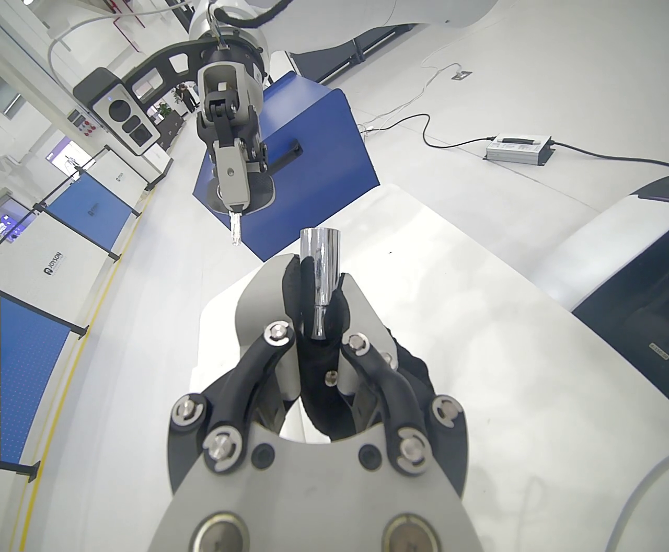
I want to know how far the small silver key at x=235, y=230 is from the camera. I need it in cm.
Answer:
21.0
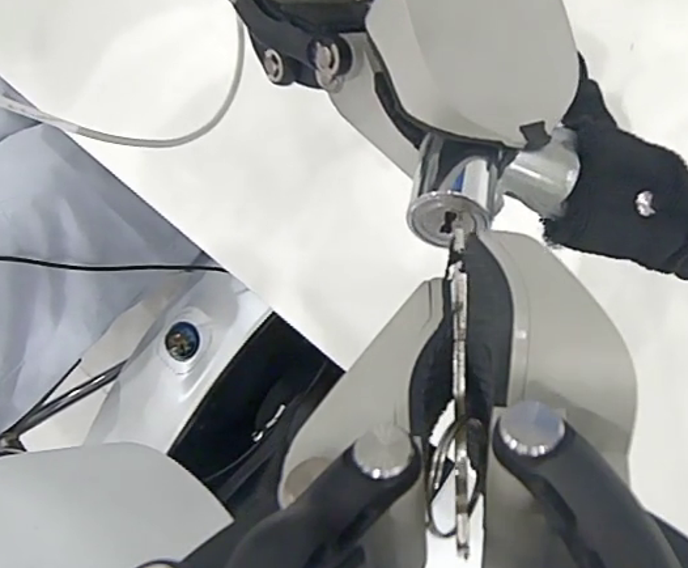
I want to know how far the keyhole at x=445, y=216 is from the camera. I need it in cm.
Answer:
13.3
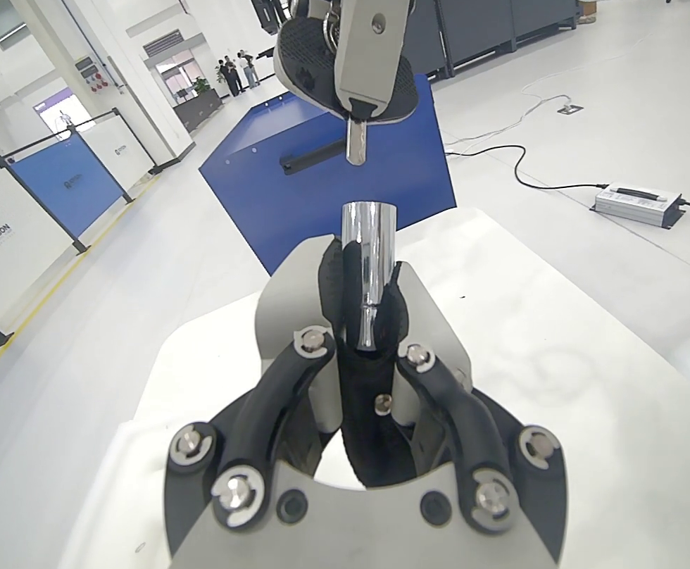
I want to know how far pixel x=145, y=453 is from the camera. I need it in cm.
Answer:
38.8
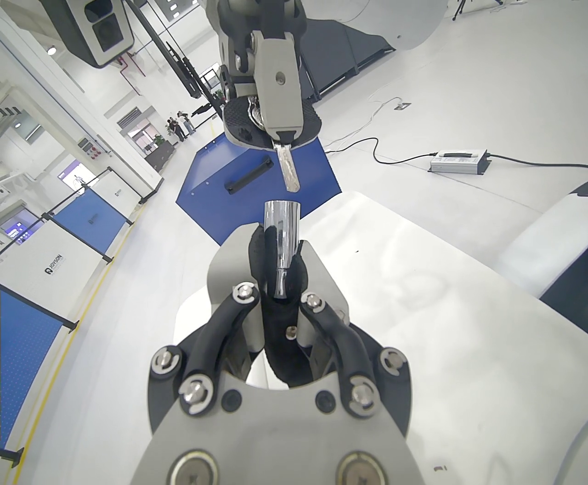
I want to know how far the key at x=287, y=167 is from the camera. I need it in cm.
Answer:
12.6
